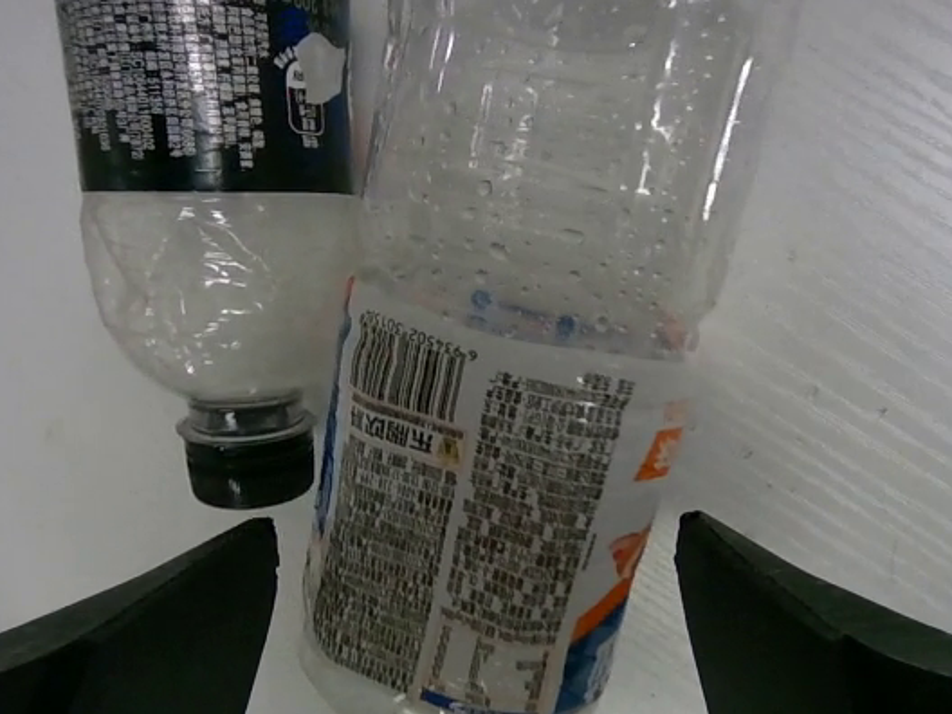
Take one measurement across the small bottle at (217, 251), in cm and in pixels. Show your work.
Actual size ≈ 5.4 cm
Edges: (87, 256), (353, 246)
Size in pixels = √((353 - 87)² + (256 - 246)²) = 266 px
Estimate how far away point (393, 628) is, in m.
0.127
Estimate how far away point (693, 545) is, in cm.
13.5
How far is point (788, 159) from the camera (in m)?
0.145
